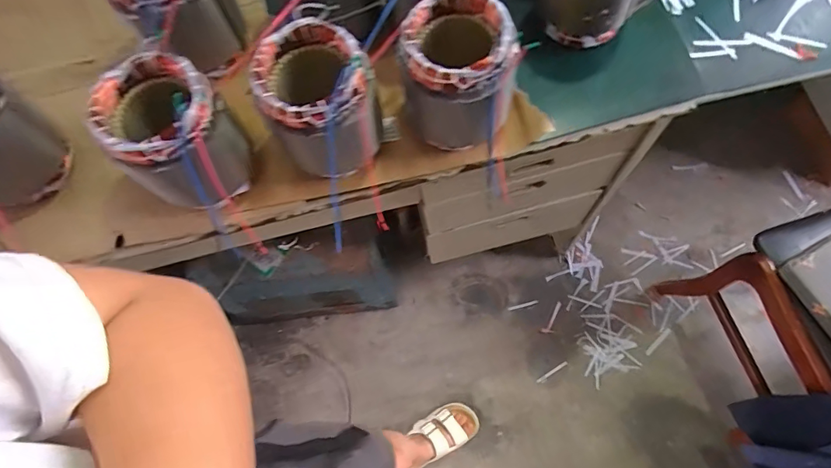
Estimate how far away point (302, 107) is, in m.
0.526
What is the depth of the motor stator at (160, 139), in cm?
59.2
